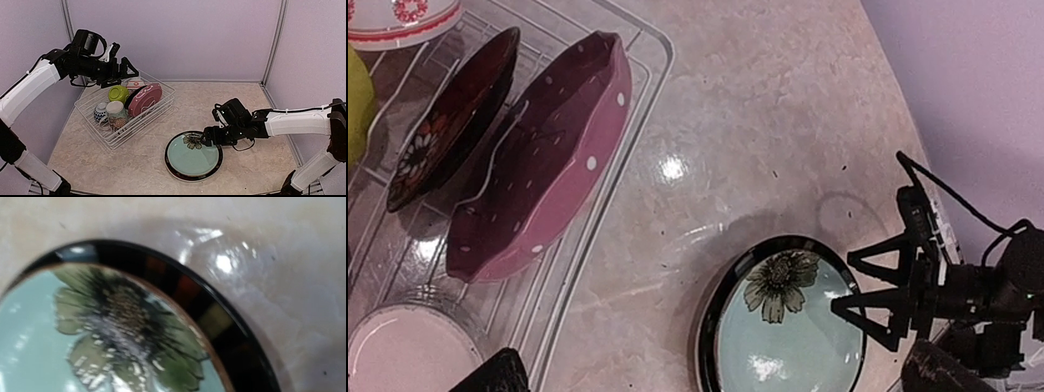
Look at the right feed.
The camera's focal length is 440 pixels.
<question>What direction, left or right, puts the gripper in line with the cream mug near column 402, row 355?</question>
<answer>Left.</answer>
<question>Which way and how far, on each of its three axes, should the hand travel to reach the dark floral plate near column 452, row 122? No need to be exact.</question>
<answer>14cm left, then 1cm up, then 14cm forward.</answer>
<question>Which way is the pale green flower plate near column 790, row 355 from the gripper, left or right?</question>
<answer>Right.</answer>
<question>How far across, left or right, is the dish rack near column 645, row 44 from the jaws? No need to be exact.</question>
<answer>7cm left.</answer>
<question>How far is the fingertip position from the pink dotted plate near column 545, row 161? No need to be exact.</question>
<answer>Approximately 15cm.</answer>
